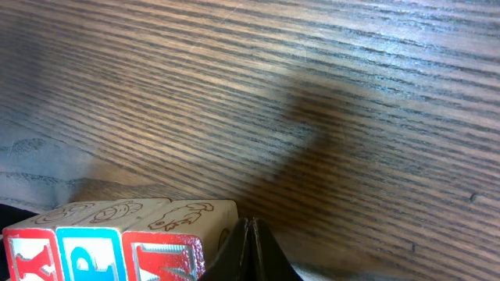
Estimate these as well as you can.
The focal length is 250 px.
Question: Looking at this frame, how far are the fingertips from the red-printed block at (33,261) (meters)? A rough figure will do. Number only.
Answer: 0.08

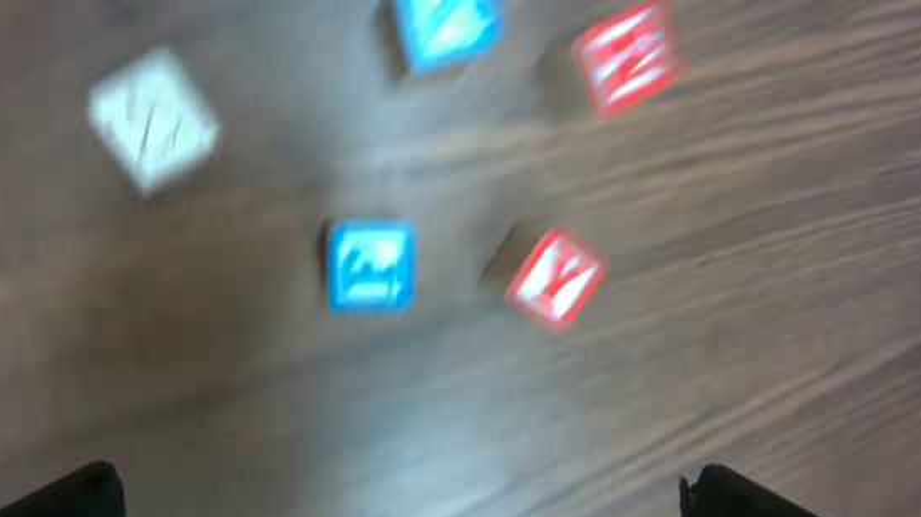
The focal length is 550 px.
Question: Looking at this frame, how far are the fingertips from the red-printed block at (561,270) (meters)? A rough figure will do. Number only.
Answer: 0.14

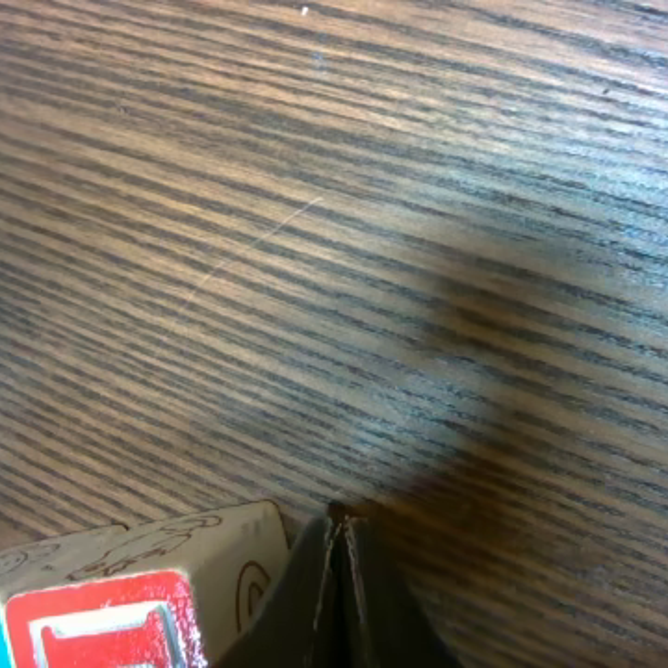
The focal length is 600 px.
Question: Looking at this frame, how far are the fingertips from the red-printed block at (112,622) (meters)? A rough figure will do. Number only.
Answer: 0.03

